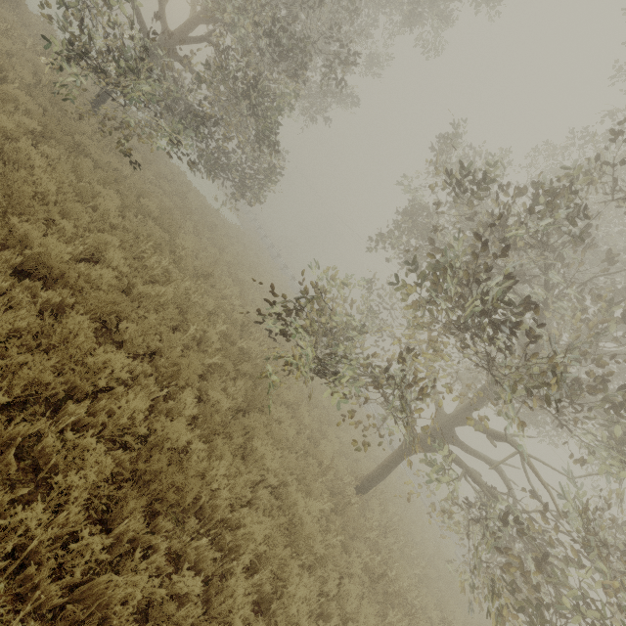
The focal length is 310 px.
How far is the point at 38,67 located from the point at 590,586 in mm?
17750

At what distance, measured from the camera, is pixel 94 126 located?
30.9ft

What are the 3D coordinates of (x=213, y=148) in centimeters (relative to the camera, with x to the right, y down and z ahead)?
(-325, -540, 1025)

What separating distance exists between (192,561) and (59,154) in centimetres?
856

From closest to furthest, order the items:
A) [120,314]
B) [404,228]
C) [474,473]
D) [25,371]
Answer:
1. [25,371]
2. [120,314]
3. [474,473]
4. [404,228]

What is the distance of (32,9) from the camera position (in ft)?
52.5

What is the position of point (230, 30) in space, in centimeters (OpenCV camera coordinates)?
(-274, -934, 1036)

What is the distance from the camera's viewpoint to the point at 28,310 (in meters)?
4.23

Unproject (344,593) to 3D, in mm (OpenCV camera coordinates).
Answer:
(587, 5176, 5781)

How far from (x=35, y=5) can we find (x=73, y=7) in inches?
682

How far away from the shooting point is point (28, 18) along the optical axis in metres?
11.2

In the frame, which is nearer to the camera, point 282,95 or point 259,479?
point 259,479

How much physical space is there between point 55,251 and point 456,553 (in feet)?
71.0

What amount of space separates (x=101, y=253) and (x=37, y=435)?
428cm

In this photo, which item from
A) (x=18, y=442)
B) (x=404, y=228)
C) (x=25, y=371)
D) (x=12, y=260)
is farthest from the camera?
(x=404, y=228)

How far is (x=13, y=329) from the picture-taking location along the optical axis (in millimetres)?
3777

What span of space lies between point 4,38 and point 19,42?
1683 millimetres

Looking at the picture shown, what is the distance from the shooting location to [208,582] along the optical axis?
13.2ft

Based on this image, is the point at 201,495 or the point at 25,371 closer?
the point at 25,371

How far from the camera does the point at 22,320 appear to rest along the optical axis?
12.6 feet

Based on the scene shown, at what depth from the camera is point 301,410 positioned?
9.42 m
